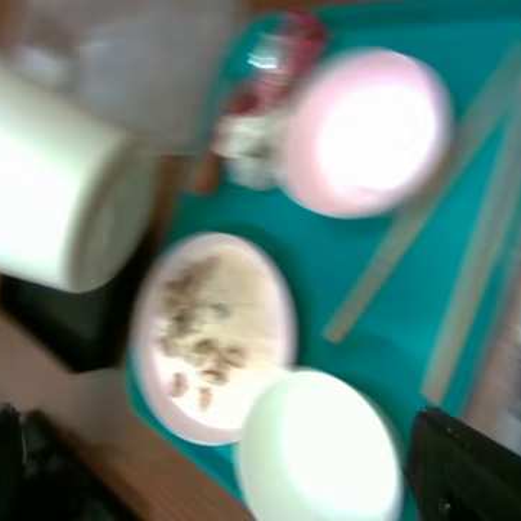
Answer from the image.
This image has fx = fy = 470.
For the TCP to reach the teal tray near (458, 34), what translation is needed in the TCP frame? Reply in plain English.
17.4 centimetres right, 7.9 centimetres up and 30.3 centimetres forward to get there.
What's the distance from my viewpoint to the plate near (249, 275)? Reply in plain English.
Approximately 41.0 centimetres.
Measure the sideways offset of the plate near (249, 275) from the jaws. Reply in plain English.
2.9 centimetres right to line up with the plate near (249, 275).
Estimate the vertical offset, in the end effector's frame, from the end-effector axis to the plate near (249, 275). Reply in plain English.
In the gripper's frame, the vertical correction needed to align with the plate near (249, 275) is 11.3 centimetres down.
